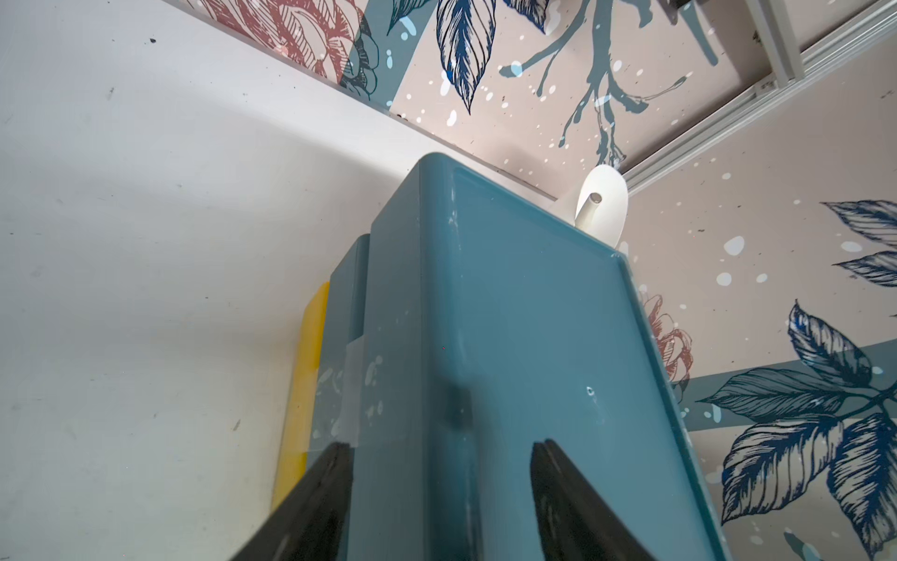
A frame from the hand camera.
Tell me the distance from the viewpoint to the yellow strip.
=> 223 millimetres
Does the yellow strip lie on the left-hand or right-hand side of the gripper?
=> left
